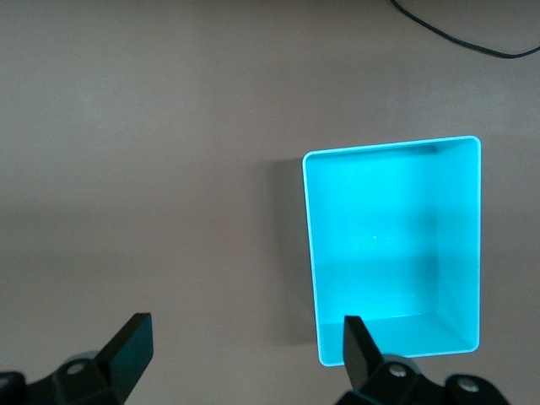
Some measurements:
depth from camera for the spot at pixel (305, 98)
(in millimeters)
around 513 mm
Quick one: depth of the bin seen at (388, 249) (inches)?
around 21.6 in
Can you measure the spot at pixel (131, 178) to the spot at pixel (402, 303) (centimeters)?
around 50.3 cm
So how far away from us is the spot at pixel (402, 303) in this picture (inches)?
around 22.1 in
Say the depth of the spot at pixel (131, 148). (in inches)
around 20.6 in
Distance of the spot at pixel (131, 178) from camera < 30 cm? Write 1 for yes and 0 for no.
0
